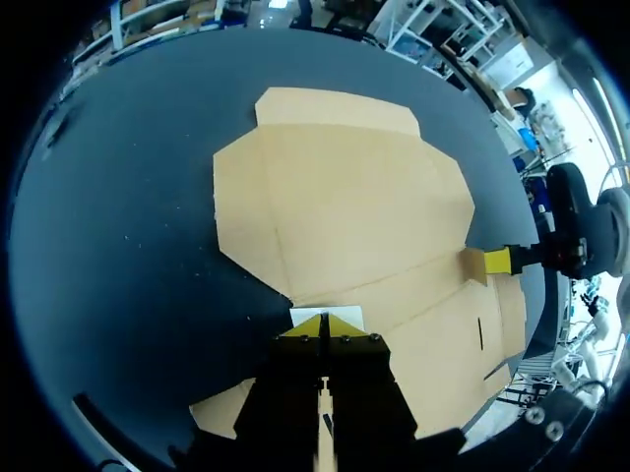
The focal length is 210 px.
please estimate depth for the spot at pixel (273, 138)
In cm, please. ~14.6cm
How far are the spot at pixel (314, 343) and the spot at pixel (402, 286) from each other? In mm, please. ~99mm
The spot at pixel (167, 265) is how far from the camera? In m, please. ~0.103m
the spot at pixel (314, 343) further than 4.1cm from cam yes
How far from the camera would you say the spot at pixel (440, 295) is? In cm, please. ~16.4cm
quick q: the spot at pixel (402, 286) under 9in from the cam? yes
